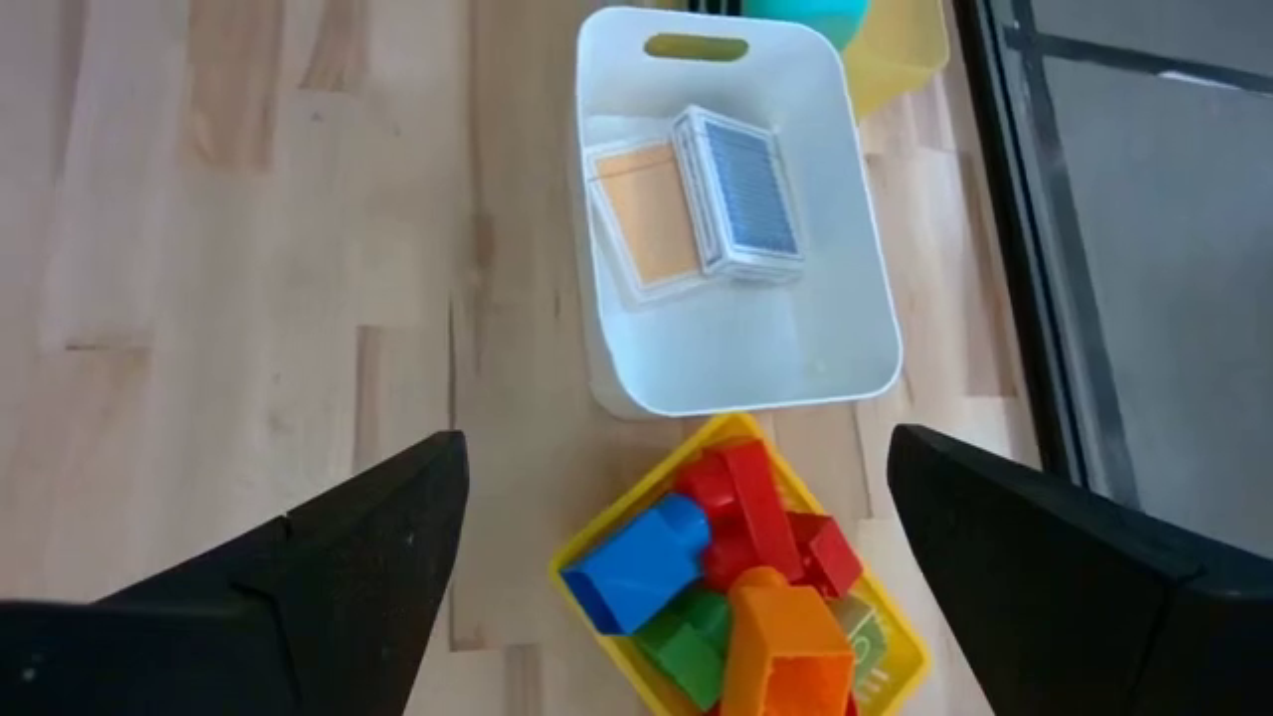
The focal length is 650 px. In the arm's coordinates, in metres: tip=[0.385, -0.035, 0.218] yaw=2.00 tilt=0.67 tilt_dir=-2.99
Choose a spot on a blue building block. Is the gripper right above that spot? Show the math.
Blue building block: at (633, 573)
Where the gripper would land: (554, 513)
Gap right in the picture ≈ 0.021 m
Gap up in the picture ≈ -0.024 m
Picture right, in the arm's axes = (cos(yaw), sin(yaw)) = (cos(2.00), sin(2.00)) = (-0.416, 0.909)
Picture up, in the arm's axes = (-sin(yaw), cos(yaw)) = (-0.909, -0.416)
Move = gap right × picture right + gap up × picture up = 0.021 × (-0.416, 0.909) + (-0.024) × (-0.909, -0.416) = (0.013, 0.029) m
New position = tip + move = (0.385, -0.035) + (0.013, 0.029) = (0.398, -0.006) m
Length of the move = √(0.013² + 0.029²) = 0.032 m
Lined up (within 0.02 m)? 0.032 ≥ 0.02, so no
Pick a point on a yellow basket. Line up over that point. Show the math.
Yellow basket: at (900, 673)
Where the gripper would land: (554, 513)
Gap right in the picture ≈ 0.157 m
Gap up in the picture ≈ -0.071 m
Picture right, in the arm's axes = (cos(yaw), sin(yaw)) = (cos(2.00), sin(2.00)) = (-0.416, 0.909)
Picture up, in the arm's axes = (-sin(yaw), cos(yaw)) = (-0.909, -0.416)
Move = gap right × picture right + gap up × picture up = 0.157 × (-0.416, 0.909) + (-0.071) × (-0.909, -0.416) = (-0.001, 0.172) m
New position = tip + move = (0.385, -0.035) + (-0.001, 0.172) = (0.384, 0.137) m
Length of the move = √((-0.001)² + 0.172²) = 0.172 m
Lined up before moving (within 0.02 m)? 0.172 ≥ 0.02, so no
